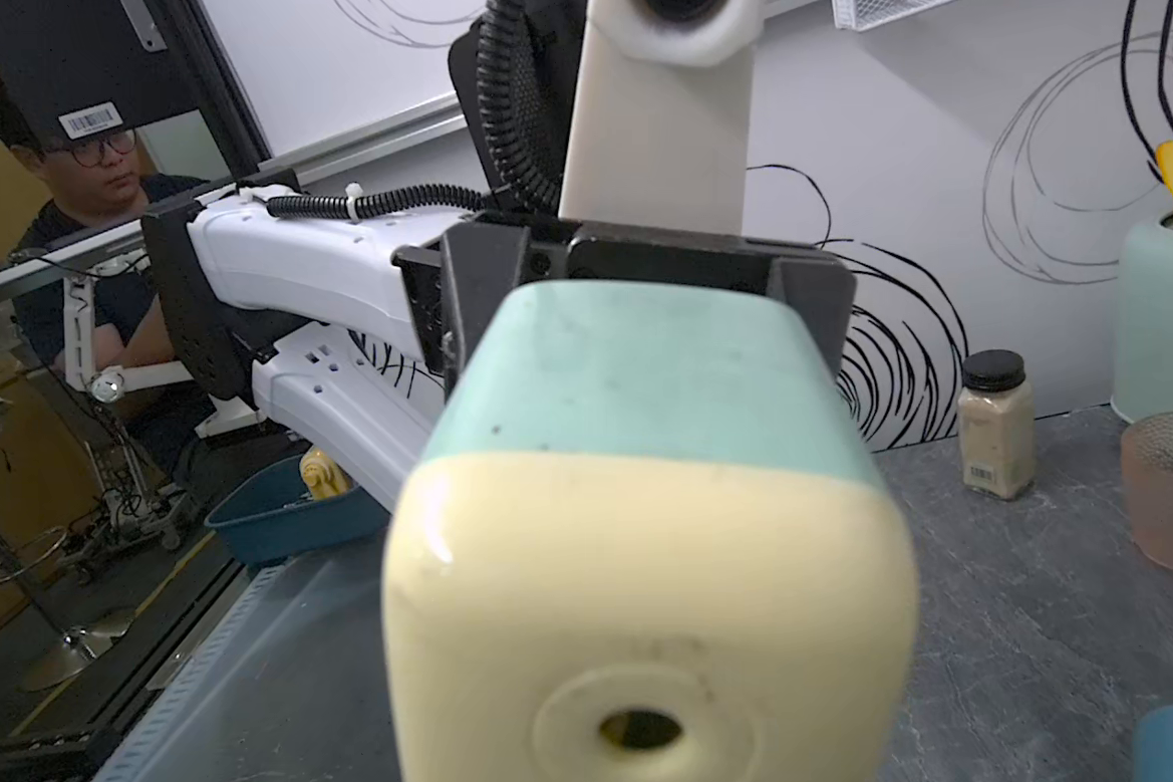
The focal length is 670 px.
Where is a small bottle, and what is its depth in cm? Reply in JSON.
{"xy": [992, 405], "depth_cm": 51.3}
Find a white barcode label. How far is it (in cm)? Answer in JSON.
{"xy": [89, 119], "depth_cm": 69.4}
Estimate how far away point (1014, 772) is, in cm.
37.1
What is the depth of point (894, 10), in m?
0.491
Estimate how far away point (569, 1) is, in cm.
20.9
